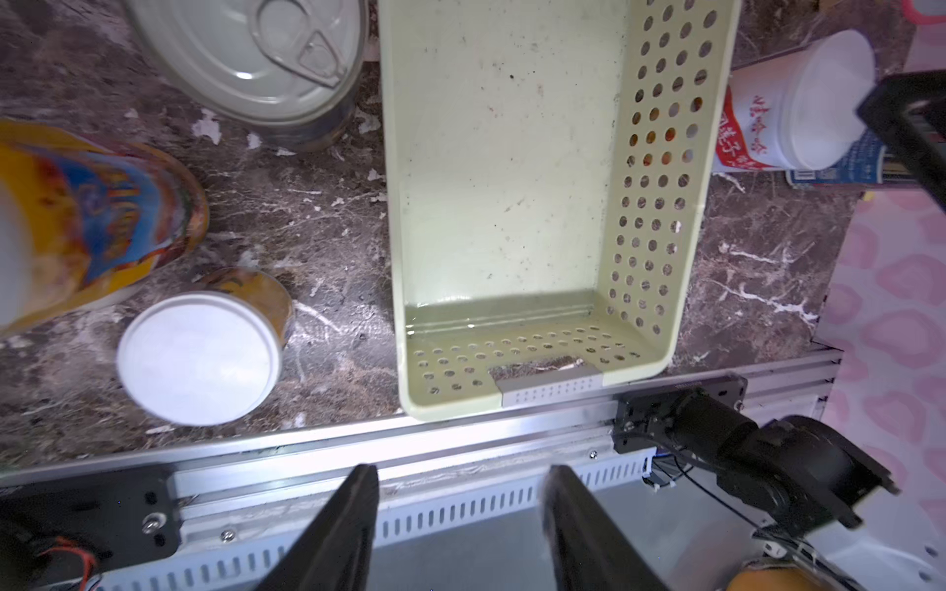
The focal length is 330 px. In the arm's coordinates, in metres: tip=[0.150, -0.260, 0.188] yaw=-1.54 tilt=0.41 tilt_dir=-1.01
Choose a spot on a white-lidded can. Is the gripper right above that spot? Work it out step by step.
White-lidded can: at (790, 124)
Going straight down, the gripper lands at: (404, 348)
Offset right in the image ~ 0.261 m
Offset up in the image ~ 0.118 m
Image right, in the arm's axes = (cos(yaw), sin(yaw)) = (cos(-1.54), sin(-1.54)) = (0.031, -1.000)
Image up, in the arm's axes = (-sin(yaw), cos(yaw)) = (1.000, 0.031)
Move = offset right * image right + offset up * image up = 0.261 * (0.031, -1.000) + 0.118 * (1.000, 0.031) = (0.126, -0.257) m
New position = tip + move = (0.150, -0.260) + (0.126, -0.257) = (0.276, -0.517) m
Distance to move = sqrt(0.126**2 + (-0.257)**2) = 0.286 m
Lined up (within 0.02 m)? 0.286 >= 0.02, so no
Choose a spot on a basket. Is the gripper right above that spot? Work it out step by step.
Basket: at (553, 105)
Going straight down, the gripper lands at: (404, 348)
Offset right in the image ~ 0.138 m
Offset up in the image ~ 0.140 m
Image right, in the arm's axes = (cos(yaw), sin(yaw)) = (cos(-1.54), sin(-1.54)) = (0.031, -1.000)
Image up, in the arm's axes = (-sin(yaw), cos(yaw)) = (1.000, 0.031)
Move = offset right * image right + offset up * image up = 0.138 * (0.031, -1.000) + 0.140 * (1.000, 0.031) = (0.144, -0.134) m
New position = tip + move = (0.150, -0.260) + (0.144, -0.134) = (0.294, -0.394) m
Distance to move = sqrt(0.144**2 + (-0.134)**2) = 0.197 m
Lined up (within 0.02 m)? 0.197 >= 0.02, so no
